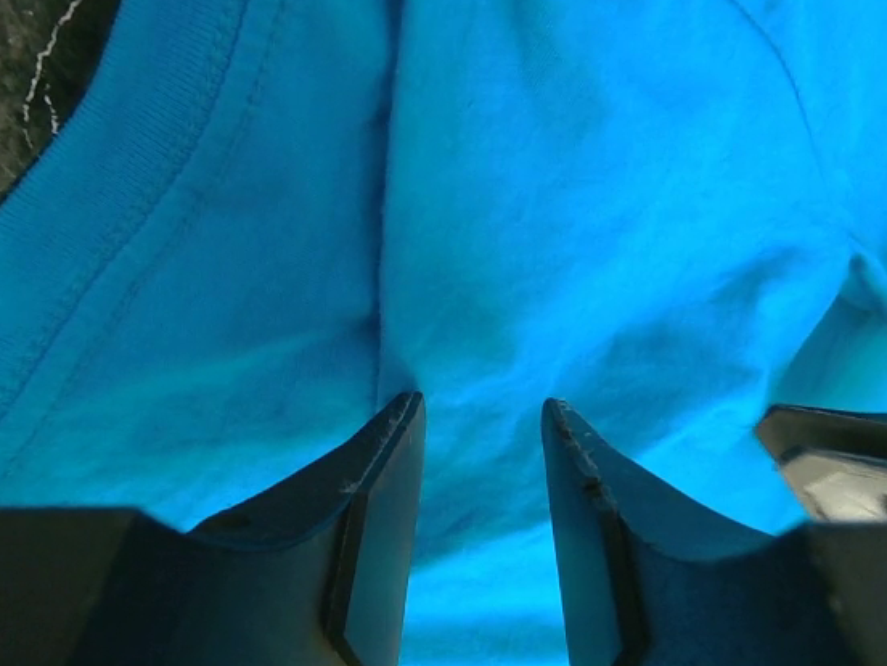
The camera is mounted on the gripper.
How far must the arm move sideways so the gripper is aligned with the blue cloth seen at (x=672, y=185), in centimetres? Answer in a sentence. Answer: The lateral move that lines the hand up with the blue cloth seen at (x=672, y=185) is 4.7 cm right.
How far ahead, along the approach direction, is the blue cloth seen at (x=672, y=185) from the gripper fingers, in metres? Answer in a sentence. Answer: The axial distance from the jaws to the blue cloth seen at (x=672, y=185) is 0.048 m.
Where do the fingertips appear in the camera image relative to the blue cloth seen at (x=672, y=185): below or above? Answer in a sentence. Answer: In the camera image, the fingertips are below the blue cloth seen at (x=672, y=185).
